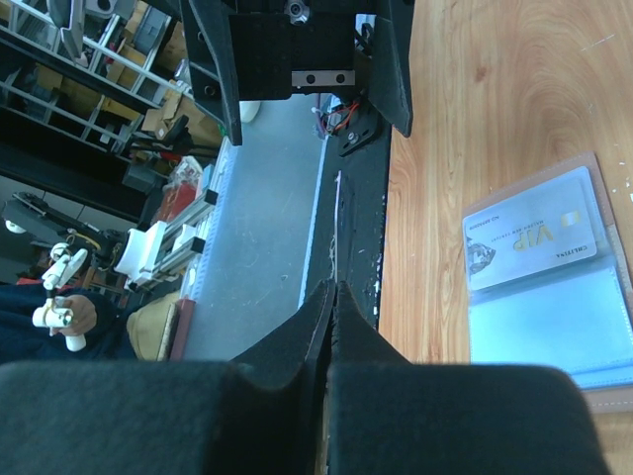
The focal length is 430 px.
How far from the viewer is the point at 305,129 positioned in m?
0.663

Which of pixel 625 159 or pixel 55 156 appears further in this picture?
pixel 55 156

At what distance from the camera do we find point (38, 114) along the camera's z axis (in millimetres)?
4430

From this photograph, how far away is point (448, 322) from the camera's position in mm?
312

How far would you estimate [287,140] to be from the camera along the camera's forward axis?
2.331ft

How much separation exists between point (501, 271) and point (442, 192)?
11.1 centimetres

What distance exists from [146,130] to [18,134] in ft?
3.804

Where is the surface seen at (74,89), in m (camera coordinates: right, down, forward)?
(-2.462, -1.515, 4.531)

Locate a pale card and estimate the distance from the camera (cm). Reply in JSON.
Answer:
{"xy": [528, 236], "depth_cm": 26.9}

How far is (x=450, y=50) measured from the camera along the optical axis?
16.94 inches

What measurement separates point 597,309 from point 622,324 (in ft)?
0.047

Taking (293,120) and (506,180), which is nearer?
(506,180)

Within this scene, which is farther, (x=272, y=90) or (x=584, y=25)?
(x=584, y=25)

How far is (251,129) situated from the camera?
891 millimetres

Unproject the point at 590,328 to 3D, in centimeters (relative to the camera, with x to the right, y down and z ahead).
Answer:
(14.9, 4.9, 21.8)

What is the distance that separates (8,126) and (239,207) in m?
4.535

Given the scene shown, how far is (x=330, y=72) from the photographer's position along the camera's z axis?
281 mm

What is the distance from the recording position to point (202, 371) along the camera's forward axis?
3.5 cm
